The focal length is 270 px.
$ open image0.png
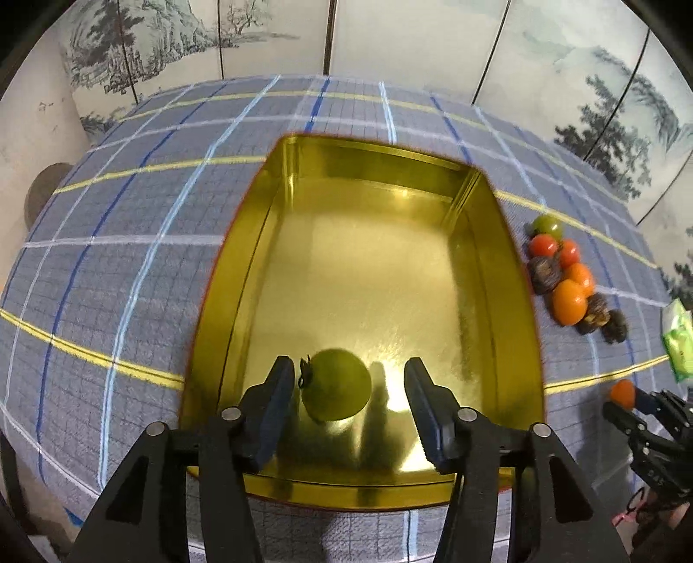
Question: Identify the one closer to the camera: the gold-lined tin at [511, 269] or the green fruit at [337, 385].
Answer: the green fruit

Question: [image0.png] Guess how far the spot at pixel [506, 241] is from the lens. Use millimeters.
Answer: 162 millimetres

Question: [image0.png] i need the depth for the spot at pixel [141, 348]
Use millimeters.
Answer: 140 millimetres

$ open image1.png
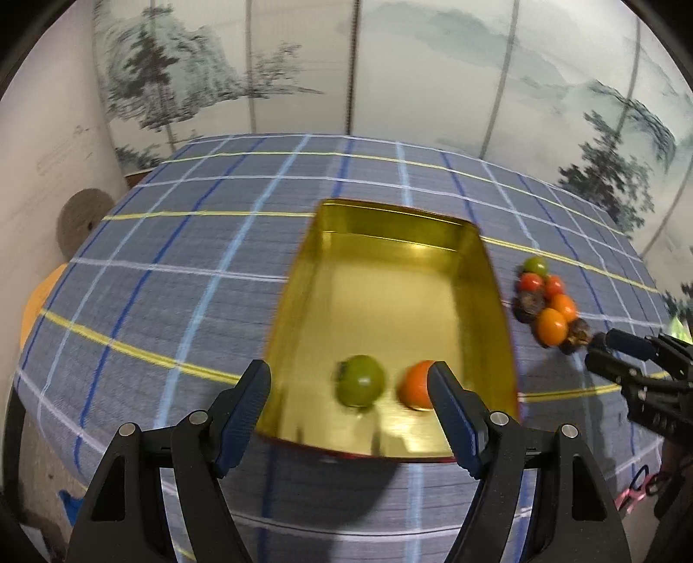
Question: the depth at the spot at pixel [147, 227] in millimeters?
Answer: 313 millimetres

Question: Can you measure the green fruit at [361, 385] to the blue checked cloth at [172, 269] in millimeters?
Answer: 250 millimetres

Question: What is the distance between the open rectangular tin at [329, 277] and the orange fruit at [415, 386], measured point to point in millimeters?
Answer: 138 millimetres

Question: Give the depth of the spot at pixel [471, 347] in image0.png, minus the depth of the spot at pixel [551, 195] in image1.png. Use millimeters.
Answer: -314 millimetres

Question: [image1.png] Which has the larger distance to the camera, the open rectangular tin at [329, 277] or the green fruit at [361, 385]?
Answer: the open rectangular tin

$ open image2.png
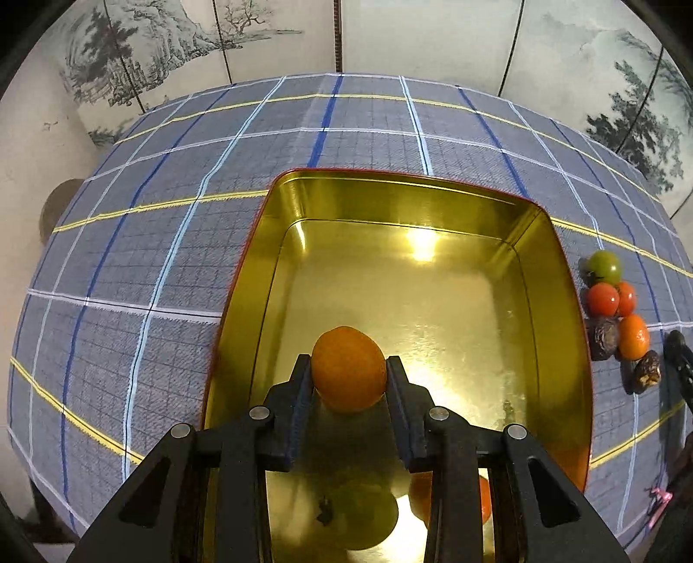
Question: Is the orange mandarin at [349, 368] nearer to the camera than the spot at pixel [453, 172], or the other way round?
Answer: the orange mandarin at [349, 368]

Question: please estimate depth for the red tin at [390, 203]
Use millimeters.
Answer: 163 millimetres

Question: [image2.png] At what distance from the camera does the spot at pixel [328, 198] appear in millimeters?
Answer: 162 millimetres

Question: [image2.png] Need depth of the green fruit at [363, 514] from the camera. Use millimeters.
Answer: 81 millimetres

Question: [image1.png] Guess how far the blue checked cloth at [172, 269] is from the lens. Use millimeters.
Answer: 263 millimetres

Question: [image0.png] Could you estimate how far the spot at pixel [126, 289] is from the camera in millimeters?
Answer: 157 millimetres

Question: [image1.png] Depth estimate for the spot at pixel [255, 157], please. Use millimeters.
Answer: 450 millimetres

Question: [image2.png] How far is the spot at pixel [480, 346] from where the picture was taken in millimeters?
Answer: 145 millimetres

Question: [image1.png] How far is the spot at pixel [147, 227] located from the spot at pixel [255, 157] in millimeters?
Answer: 246 millimetres

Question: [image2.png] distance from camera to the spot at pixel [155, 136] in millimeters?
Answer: 286 millimetres

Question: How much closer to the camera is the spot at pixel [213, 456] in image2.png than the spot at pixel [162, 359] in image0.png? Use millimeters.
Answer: 78 millimetres

